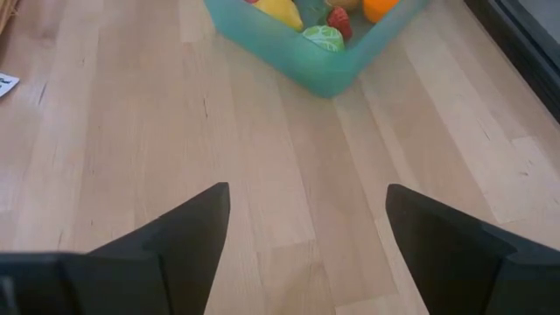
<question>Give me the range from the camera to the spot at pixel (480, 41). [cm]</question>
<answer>30.7 centimetres</answer>
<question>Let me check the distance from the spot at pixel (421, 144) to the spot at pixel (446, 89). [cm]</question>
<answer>7.3 centimetres</answer>
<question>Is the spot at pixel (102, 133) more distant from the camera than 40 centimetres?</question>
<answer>no</answer>
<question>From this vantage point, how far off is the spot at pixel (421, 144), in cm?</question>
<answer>25.4 centimetres</answer>
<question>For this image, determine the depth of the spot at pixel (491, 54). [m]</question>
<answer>0.298 metres</answer>
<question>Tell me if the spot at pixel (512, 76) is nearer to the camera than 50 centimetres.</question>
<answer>yes</answer>
